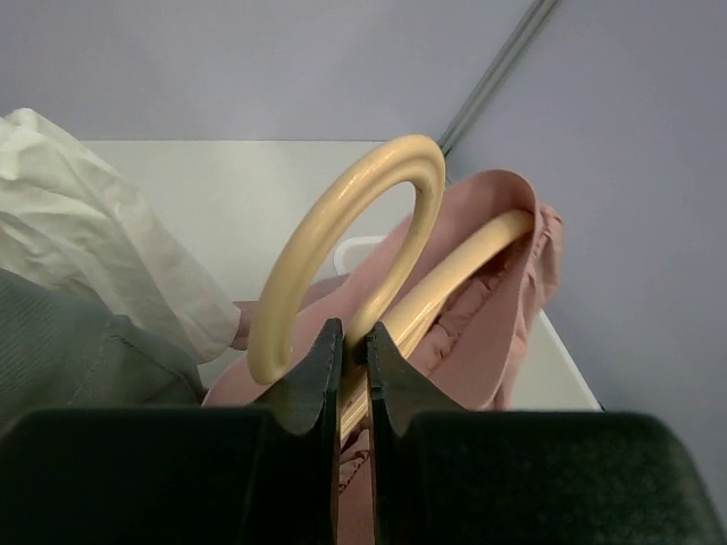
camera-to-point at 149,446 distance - 0.033 metres
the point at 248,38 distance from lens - 0.621 metres
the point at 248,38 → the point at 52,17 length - 0.230 metres
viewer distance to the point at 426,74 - 0.837 metres
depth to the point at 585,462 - 0.032 metres
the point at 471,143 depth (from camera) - 1.000 metres
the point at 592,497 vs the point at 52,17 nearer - the point at 592,497
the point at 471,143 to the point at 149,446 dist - 1.049 metres
